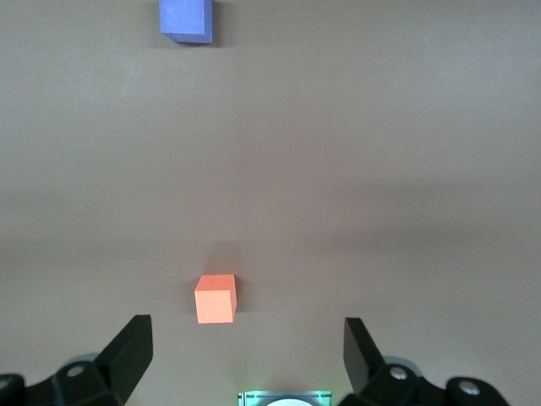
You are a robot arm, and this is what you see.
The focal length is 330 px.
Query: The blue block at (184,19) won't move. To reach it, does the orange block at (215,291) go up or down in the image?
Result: up
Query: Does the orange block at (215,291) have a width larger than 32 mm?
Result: Yes.
